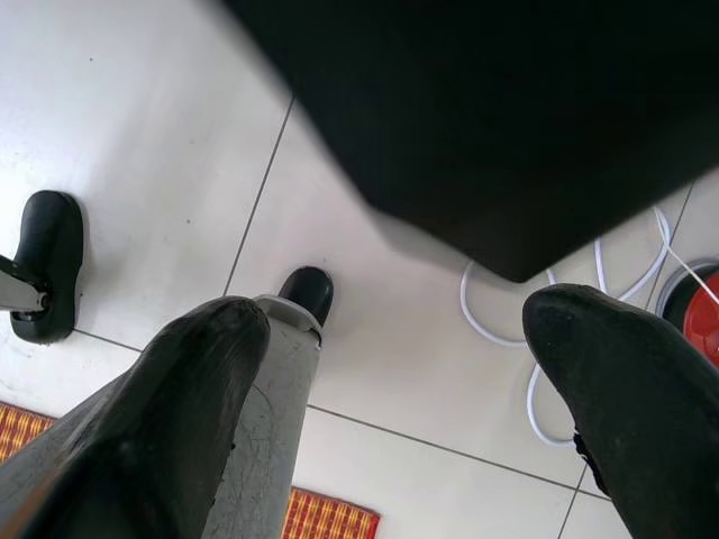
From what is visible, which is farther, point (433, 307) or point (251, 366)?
point (433, 307)

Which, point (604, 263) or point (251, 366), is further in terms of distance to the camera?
point (604, 263)

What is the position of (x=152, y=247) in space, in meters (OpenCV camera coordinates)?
(-0.279, -0.021, 0.599)

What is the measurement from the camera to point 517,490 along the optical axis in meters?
0.658

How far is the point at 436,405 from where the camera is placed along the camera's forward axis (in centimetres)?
64.1

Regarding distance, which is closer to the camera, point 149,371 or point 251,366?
point 149,371

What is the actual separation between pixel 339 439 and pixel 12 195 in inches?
21.36

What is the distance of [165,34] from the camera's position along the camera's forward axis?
58.9 cm

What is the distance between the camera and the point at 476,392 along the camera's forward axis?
2.119 feet

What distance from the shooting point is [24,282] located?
0.538m

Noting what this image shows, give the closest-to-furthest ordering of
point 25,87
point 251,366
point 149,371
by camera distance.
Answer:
1. point 149,371
2. point 251,366
3. point 25,87

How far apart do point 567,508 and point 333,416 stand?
1.236ft

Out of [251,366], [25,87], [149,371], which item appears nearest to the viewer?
[149,371]

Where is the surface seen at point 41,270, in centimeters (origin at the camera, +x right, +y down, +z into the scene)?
(-40.9, 0.9, 57.2)

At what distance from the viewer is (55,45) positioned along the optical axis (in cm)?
57.8

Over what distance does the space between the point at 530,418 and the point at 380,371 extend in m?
0.233

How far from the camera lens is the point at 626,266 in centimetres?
65.1

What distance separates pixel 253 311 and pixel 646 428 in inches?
2.88

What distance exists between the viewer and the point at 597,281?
648mm

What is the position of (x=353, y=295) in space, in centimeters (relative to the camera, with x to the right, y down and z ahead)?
(-1.1, 4.5, 62.2)

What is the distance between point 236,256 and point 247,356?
1.762 ft

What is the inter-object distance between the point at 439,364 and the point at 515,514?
0.831 ft

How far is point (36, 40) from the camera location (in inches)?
22.68
